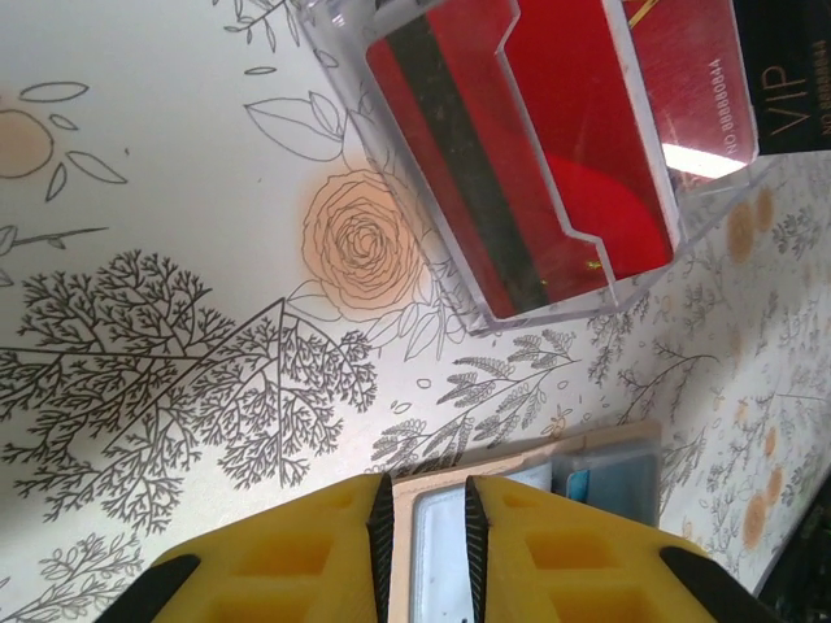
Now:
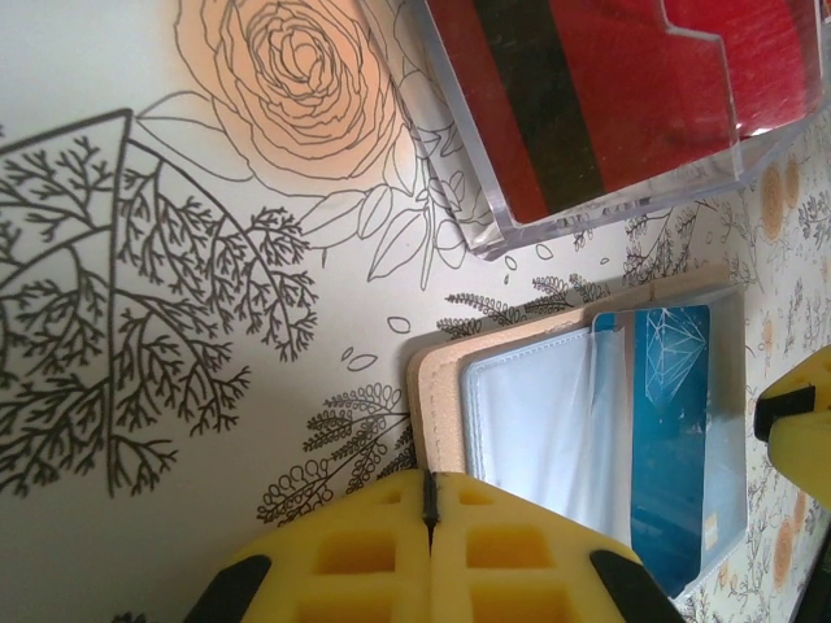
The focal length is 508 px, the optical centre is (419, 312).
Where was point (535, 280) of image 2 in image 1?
[515, 340]
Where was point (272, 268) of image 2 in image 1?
[352, 363]
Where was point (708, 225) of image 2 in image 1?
[669, 268]
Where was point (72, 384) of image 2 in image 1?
[264, 435]
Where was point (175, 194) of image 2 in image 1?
[305, 334]
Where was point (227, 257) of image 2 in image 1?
[330, 362]
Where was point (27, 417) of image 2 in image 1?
[248, 452]
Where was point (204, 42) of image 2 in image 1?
[316, 252]
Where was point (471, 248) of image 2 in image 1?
[469, 331]
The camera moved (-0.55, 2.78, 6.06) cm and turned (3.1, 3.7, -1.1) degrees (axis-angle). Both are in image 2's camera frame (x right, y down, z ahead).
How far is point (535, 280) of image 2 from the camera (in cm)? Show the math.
Match in image 1: (515, 340)
Lens distortion: small
Without the rotation = (515, 340) rotated by (-3.1, -3.7, 1.1) degrees = (481, 369)
Parallax in y = 369 - 280 = 89 px
Pixels from centre = 369 - 312 = 57 px
Depth = (focal length * move down - pixels from centre * move ahead) / parallax = (508 * 2.78 - 57 * 6.06) / 89 = (1412.24 - 345.42) / 89 = 1066.82 / 89 = 12.0 cm
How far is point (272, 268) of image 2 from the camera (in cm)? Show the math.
Match in image 1: (352, 363)
Lens distortion: small
Without the rotation = (352, 363) rotated by (-3.1, -3.7, 1.1) degrees = (316, 390)
Parallax in y = 390 - 268 = 122 px
Pixels from centre = 390 - 312 = 78 px
Depth = (focal length * move down - pixels from centre * move ahead) / parallax = (508 * 2.78 - 78 * 6.06) / 122 = (1412.24 - 472.68) / 122 = 939.56 / 122 = 7.7 cm
